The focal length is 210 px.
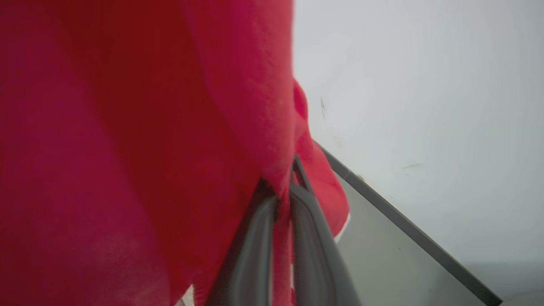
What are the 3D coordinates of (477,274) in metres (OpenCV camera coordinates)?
(0.469, 0.282, 0.448)

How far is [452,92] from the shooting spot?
34.7 cm

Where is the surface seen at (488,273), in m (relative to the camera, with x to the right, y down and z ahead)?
(0.474, 0.269, 0.425)

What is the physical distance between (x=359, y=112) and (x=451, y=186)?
24.7 cm

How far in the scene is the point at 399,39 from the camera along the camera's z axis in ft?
1.23

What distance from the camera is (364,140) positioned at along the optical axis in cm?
53.6

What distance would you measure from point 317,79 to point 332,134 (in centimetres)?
16.6

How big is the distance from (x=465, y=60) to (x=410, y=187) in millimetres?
291

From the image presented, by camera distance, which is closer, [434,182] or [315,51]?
[434,182]

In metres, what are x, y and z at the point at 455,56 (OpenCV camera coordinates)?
(0.296, -0.153, 0.324)

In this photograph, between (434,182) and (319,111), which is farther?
(319,111)

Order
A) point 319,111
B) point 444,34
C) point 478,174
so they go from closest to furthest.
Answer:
point 444,34 < point 478,174 < point 319,111

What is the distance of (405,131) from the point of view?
44.4cm

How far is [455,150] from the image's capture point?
383 mm

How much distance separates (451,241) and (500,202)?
163 mm

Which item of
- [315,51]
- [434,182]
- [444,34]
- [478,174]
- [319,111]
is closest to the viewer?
[444,34]

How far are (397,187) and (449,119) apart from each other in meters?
0.21

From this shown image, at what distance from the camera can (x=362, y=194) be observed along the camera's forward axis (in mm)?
623

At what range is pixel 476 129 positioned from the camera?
0.34 meters

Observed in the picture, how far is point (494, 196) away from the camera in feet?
1.19

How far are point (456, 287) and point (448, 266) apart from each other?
0.06 metres

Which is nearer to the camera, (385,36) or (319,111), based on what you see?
(385,36)

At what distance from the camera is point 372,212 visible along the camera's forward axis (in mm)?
602
